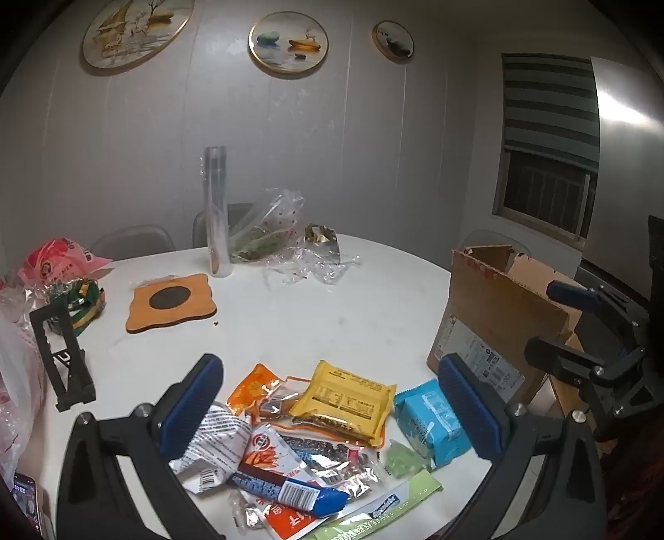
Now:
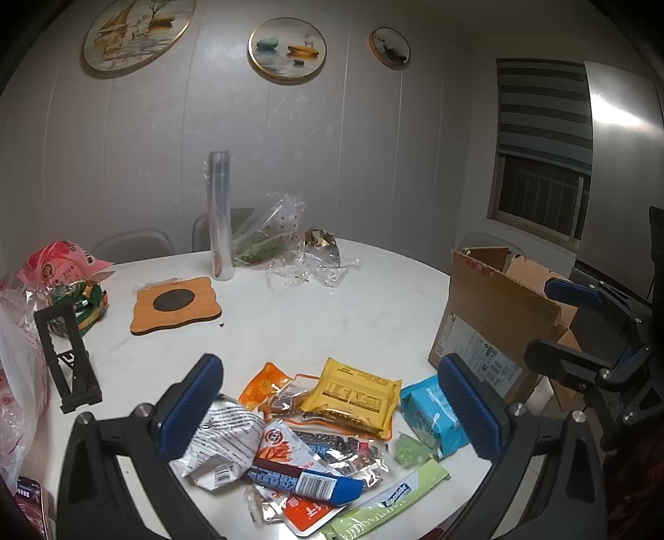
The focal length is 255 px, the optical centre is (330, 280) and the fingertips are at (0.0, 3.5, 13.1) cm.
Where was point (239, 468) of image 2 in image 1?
[223, 473]
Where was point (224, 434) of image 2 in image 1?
[208, 439]
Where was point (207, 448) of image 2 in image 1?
[191, 452]
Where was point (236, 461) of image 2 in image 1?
[220, 466]
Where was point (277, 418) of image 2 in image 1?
[265, 422]
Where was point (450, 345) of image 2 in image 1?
[450, 349]
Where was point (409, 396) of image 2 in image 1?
[403, 403]
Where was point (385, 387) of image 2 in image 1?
[378, 393]
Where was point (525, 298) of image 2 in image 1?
[527, 302]
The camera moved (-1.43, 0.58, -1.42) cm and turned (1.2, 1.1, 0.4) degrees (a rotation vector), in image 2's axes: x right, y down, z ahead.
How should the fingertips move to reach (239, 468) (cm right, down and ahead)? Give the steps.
In image 1: (223, 473)
Lens distortion: too large to triangulate
Depth: about 17.0 cm
Right of the camera: about -8.2 cm
Down from the camera: about 16.7 cm
Offset = (right, down, depth) - fingertips = (-8.2, 16.7, 17.0) - (0.0, 3.5, 13.1) = (-8.2, 13.2, 3.9) cm
Between the fingers? no
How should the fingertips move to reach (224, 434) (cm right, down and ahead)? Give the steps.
In image 1: (208, 439)
Lens distortion: too large to triangulate
Depth: about 17.9 cm
Right of the camera: about -9.4 cm
Down from the camera: about 13.5 cm
Offset = (right, down, depth) - fingertips = (-9.4, 13.5, 17.9) - (0.0, 3.5, 13.1) = (-9.4, 10.0, 4.8) cm
Between the fingers? no
